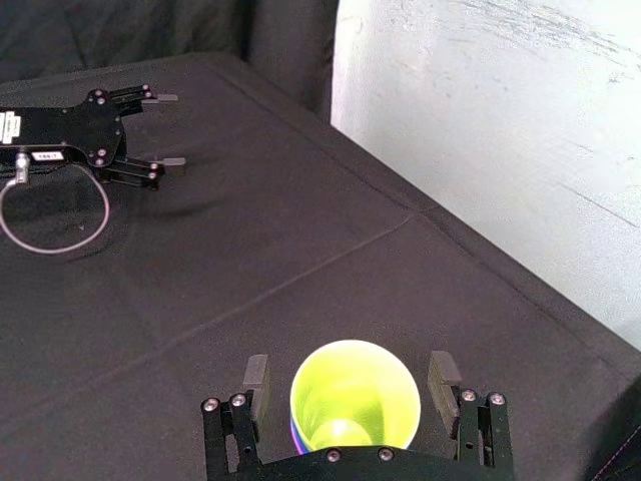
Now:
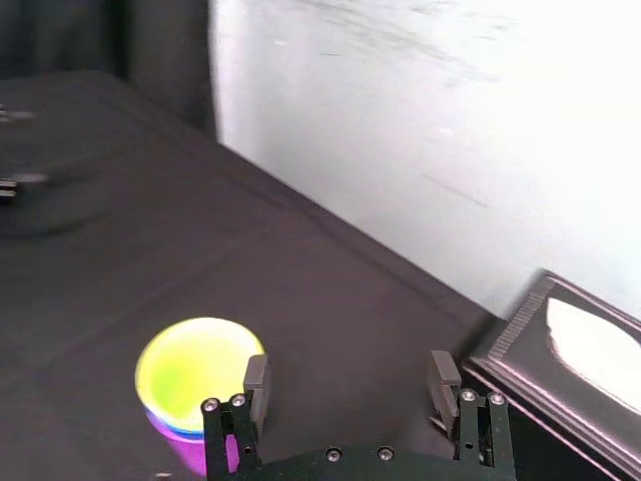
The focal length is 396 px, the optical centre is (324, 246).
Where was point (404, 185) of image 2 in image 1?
[531, 191]
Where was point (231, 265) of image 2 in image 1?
[351, 266]
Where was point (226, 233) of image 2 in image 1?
[346, 231]
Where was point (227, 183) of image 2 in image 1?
[347, 176]
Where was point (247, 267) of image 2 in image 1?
[368, 270]
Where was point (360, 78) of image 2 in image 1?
[495, 68]
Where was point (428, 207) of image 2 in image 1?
[557, 218]
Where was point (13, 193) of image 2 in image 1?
[154, 175]
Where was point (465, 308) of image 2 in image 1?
[618, 350]
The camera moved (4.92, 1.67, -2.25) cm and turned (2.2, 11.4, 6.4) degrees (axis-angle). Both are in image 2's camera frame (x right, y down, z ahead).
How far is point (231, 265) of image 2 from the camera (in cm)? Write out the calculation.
Match in image 1: (351, 266)
Lens distortion: small
Without the rotation = (351, 266) rotated by (-2.2, -11.4, -6.4) degrees = (275, 283)
Disparity in x = 275 − 231 = 44 px
Pixels from centre = 275 − 324 = -49 px
Depth = (focal length × move right − pixels from centre × move ahead) ÷ disparity = (396 × 4.92 − (-49) × (-2.25)) ÷ 44 = (1948.32 − 110.25) ÷ 44 = 1838.07 ÷ 44 = 41.8 cm
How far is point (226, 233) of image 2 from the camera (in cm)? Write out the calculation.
Match in image 1: (346, 231)
Lens distortion: small
Without the rotation = (346, 231) rotated by (-2.2, -11.4, -6.4) degrees = (266, 248)
Disparity in x = 266 − 226 = 40 px
Pixels from centre = 266 − 324 = -58 px
Depth = (focal length × move right − pixels from centre × move ahead) ÷ disparity = (396 × 4.92 − (-58) × (-2.25)) ÷ 40 = (1948.32 − 130.5) ÷ 40 = 1817.82 ÷ 40 = 45.4 cm
